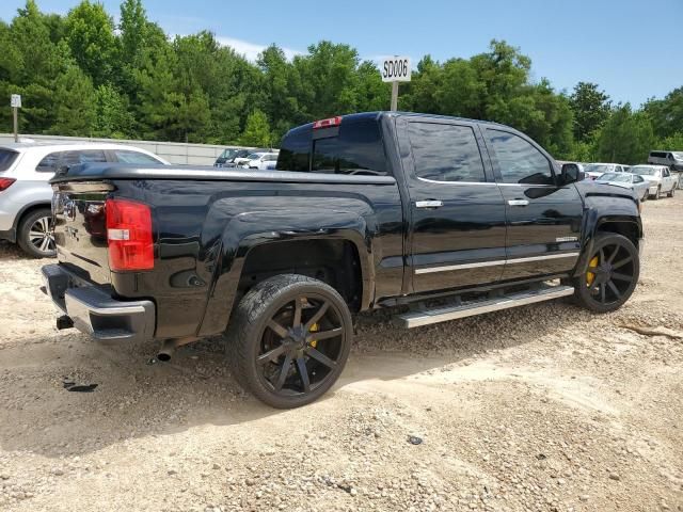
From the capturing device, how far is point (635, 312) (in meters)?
5.80

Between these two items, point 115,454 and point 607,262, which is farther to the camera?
point 607,262

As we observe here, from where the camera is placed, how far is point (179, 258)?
2.96m

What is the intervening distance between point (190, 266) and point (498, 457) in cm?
199

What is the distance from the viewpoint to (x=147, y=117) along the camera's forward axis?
41.2 meters

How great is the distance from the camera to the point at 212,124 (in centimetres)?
4488

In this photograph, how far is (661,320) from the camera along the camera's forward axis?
5.53 metres

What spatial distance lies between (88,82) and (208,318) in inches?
1551

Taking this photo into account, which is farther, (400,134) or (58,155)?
(58,155)

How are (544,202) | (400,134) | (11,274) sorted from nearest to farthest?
1. (400,134)
2. (544,202)
3. (11,274)

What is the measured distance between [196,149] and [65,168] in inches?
1244

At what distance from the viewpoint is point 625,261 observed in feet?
19.2

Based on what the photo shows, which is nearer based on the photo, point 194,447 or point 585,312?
point 194,447

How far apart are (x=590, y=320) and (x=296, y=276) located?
11.6 ft

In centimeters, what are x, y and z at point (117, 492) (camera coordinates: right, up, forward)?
(-106, -112, 262)

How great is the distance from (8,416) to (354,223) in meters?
2.41

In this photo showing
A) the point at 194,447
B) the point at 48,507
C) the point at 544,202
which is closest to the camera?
the point at 48,507

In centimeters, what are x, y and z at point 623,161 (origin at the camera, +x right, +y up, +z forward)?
(2275, 761, 4431)

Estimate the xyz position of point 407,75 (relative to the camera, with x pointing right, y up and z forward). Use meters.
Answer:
(0.80, 2.20, 6.69)

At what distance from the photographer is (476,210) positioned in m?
4.33

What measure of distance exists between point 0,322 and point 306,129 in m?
3.26

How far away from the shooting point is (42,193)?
7320 millimetres

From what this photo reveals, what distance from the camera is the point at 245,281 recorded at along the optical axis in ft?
11.8
